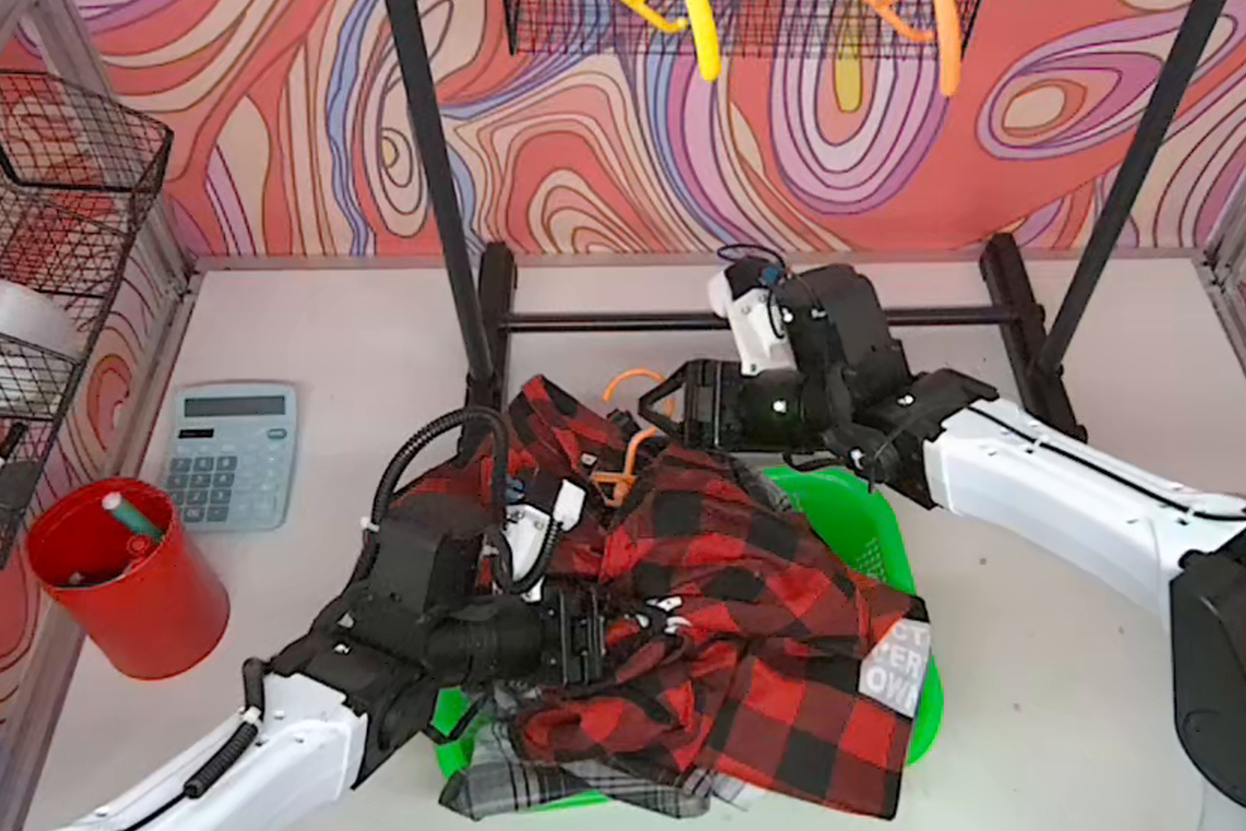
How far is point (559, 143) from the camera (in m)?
1.153
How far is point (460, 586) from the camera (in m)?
0.686
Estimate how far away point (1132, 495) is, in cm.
56.2
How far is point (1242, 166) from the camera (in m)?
1.186
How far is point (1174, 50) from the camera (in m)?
0.812
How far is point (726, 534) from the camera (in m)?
0.826
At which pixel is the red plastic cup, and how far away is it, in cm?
(111, 550), 84.6 cm
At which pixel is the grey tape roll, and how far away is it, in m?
(9, 344), 0.714 m
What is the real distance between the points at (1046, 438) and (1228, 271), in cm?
79.2
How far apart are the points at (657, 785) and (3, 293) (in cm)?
56.0
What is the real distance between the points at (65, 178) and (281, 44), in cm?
23.3
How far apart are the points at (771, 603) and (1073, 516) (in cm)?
26.2
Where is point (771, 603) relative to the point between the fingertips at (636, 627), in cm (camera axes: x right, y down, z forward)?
9.6, -2.7, -4.0
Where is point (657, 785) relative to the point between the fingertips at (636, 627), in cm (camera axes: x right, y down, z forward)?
1.5, 8.5, -8.5
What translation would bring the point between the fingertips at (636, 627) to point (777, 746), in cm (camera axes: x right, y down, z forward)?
9.7, 6.3, -7.3
